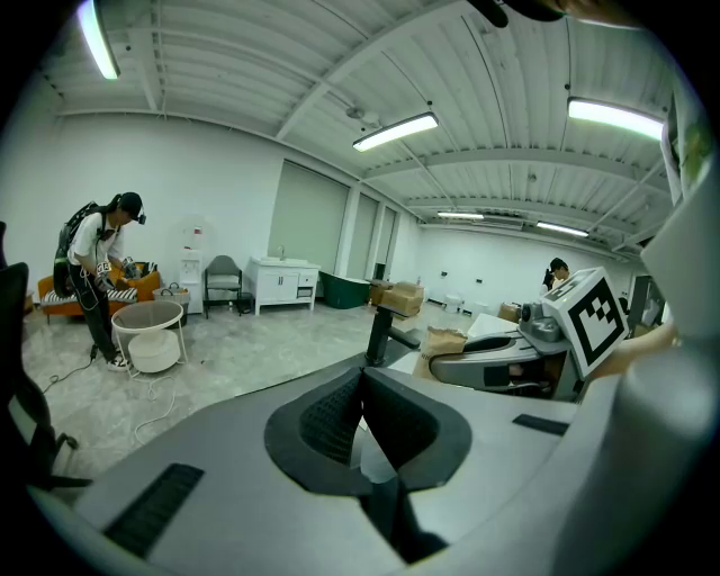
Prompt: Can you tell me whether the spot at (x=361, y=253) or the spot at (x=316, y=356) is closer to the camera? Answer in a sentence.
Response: That's the spot at (x=316, y=356).

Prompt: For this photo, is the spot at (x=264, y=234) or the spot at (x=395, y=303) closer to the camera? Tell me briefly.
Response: The spot at (x=264, y=234).

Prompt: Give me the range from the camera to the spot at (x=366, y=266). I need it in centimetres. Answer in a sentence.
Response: The spot at (x=366, y=266) sits about 488 cm away.

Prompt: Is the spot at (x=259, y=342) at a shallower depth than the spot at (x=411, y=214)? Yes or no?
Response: yes

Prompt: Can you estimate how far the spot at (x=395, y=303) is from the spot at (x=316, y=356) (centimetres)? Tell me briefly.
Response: Around 240 cm.

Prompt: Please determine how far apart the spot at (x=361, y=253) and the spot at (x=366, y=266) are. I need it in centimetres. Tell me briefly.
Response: Looks like 42 cm.

